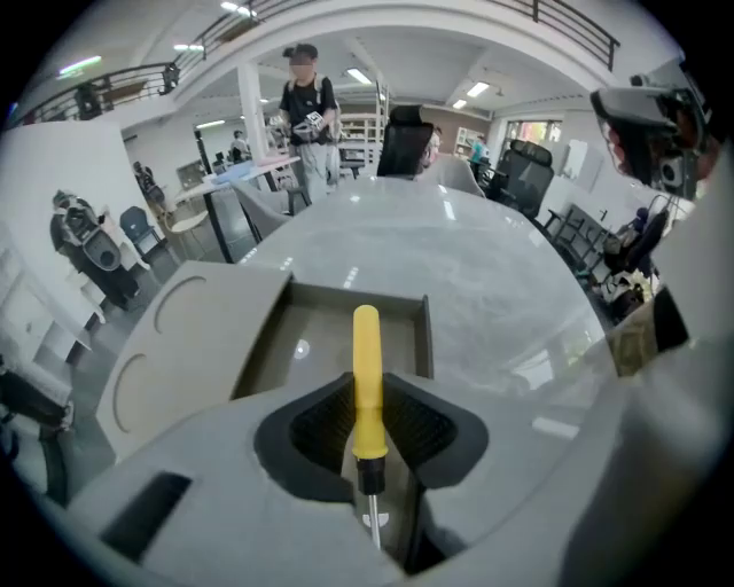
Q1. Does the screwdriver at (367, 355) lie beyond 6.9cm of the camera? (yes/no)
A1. yes

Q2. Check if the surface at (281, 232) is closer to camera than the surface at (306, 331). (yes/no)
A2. no

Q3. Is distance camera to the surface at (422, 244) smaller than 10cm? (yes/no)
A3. no

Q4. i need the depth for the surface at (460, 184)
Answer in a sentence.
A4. In this image, the depth of the surface at (460, 184) is roughly 110.2cm.

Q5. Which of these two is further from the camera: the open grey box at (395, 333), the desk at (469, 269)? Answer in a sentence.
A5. Of the two, the open grey box at (395, 333) and the desk at (469, 269), the farther is the desk.

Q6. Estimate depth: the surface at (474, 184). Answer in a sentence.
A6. In this image, the depth of the surface at (474, 184) is roughly 102.9cm.

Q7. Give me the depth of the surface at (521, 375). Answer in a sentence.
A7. From the lens, the surface at (521, 375) is about 14.4cm away.

